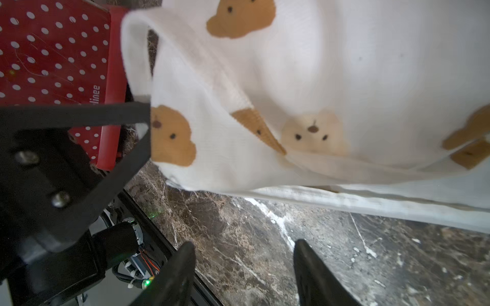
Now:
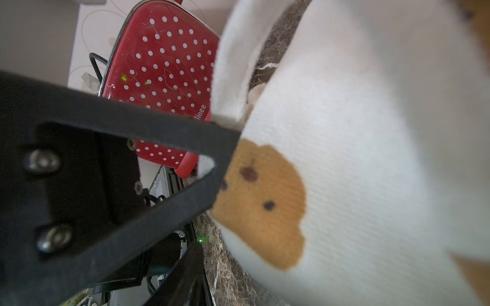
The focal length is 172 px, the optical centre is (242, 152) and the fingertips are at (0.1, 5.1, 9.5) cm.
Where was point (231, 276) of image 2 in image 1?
[185, 226]
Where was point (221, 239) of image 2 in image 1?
[168, 205]
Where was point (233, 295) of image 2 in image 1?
[191, 238]
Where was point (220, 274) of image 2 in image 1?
[177, 231]
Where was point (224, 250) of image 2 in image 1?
[173, 210]
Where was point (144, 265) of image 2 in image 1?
[102, 262]
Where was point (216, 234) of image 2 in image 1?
[162, 204]
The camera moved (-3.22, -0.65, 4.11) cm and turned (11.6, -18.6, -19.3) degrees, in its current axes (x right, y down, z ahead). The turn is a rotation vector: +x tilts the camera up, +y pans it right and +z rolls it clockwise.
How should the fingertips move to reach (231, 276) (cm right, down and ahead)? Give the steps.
Same point in image 1: (185, 226)
Lens distortion: small, but non-square pixels can throw off triangulation
Estimated depth ≈ 23.3 cm
Right of the camera ≈ -1.5 cm
Down from the camera ≈ 15.7 cm
Offset = (right, down, depth) - fingertips = (-1.5, 15.7, 23.3) - (0.1, 5.1, 9.5) = (-1.6, 10.6, 13.8) cm
Between the fingers? no
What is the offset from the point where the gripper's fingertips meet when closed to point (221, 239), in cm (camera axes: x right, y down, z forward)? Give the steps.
Same point in image 1: (168, 205)
Lens distortion: small, but non-square pixels can throw off triangulation
Estimated depth ≈ 26.7 cm
Right of the camera ≈ -3.4 cm
Down from the camera ≈ 12.7 cm
Offset = (right, down, depth) - fingertips = (-3.4, 12.7, 26.7) - (0.1, 5.1, 9.5) = (-3.5, 7.6, 17.2) cm
Between the fingers? no
